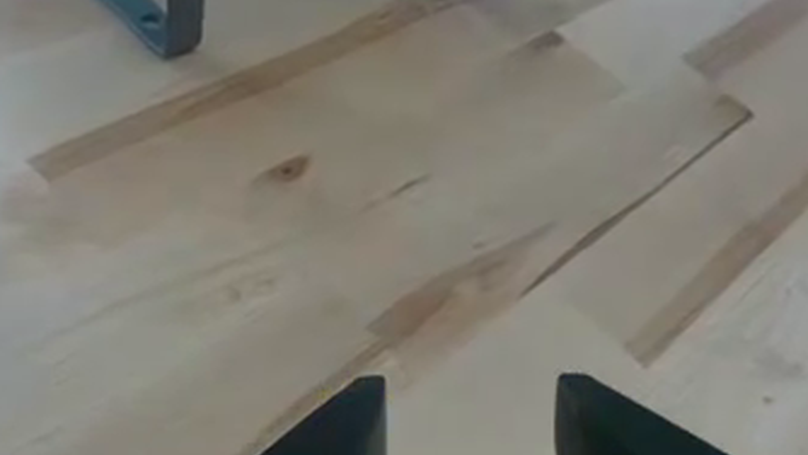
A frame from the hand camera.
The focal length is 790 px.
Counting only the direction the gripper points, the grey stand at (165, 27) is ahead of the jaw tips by 19 centimeters.
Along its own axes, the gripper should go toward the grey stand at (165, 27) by 9 centimeters left and 4 centimeters up.
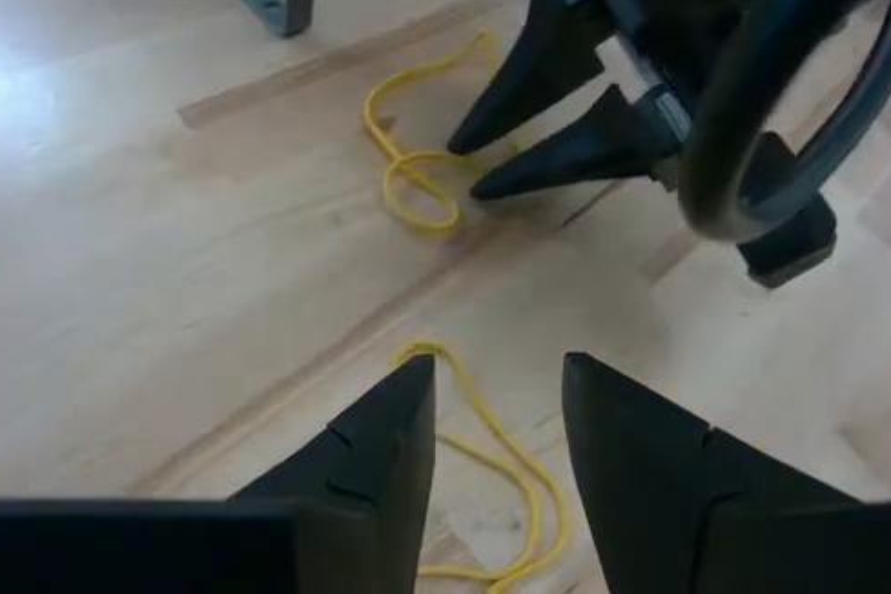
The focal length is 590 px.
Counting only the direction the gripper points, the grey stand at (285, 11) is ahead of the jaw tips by 19 centimeters.
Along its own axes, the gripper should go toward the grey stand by 8 centimeters left and 7 centimeters up.
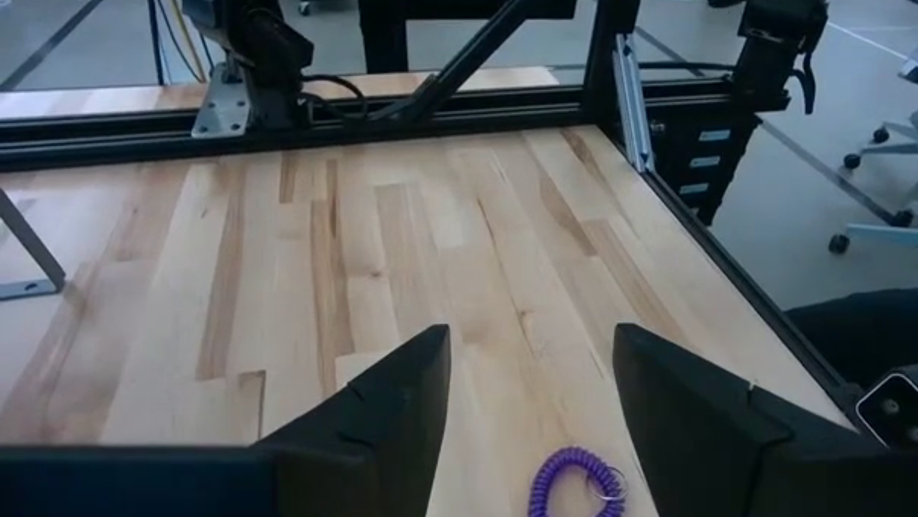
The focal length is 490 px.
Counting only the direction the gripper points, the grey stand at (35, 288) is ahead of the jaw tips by 23 centimeters.
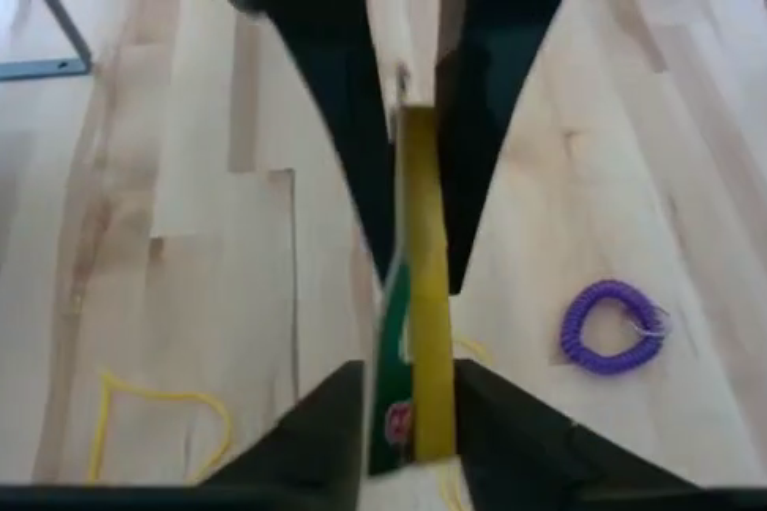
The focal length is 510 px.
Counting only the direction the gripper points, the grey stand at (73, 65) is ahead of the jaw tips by 31 centimeters.
